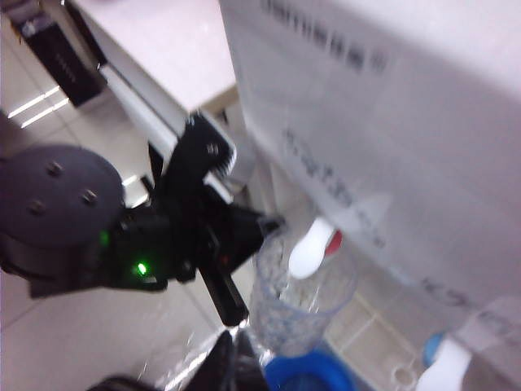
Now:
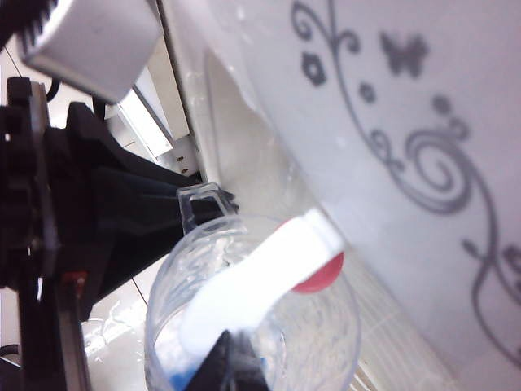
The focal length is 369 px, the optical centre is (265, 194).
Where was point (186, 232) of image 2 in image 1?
[265, 242]
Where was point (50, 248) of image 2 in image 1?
[216, 245]
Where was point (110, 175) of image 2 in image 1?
[229, 217]
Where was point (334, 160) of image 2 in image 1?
[323, 196]
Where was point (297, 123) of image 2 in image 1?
[309, 186]
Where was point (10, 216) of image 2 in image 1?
[200, 237]
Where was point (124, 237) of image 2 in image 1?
[241, 244]
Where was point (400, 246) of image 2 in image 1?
[346, 220]
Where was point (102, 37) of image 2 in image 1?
[242, 167]
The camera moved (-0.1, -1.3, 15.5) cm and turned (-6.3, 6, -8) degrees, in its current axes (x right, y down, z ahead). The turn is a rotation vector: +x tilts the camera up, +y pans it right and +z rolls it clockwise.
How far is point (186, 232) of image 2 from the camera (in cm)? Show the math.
Match in image 1: (265, 242)
Lens distortion: small
With the camera's turn undone = (265, 242) rotated by (6.3, -6, 8) degrees = (223, 198)
Disparity in x = 223 - 186 = 37 px
Pixels from centre = 223 - 265 = -42 px
Depth = (focal length * move right - pixels from centre * move ahead) / disparity = (369 * (-0.1) - (-42) * 15.5) / 37 = (-36.9 - (-651)) / 37 = 614.1 / 37 = 16.6 cm
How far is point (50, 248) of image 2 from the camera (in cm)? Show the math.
Match in image 1: (216, 245)
Lens distortion: small
With the camera's turn undone = (216, 245) rotated by (6.3, -6, 8) degrees = (173, 195)
Disparity in x = 173 - 50 = 123 px
Pixels from centre = 173 - 265 = -92 px
Depth = (focal length * move right - pixels from centre * move ahead) / disparity = (369 * (-0.1) - (-92) * 15.5) / 123 = (-36.9 - (-1426)) / 123 = 1389.1 / 123 = 11.3 cm
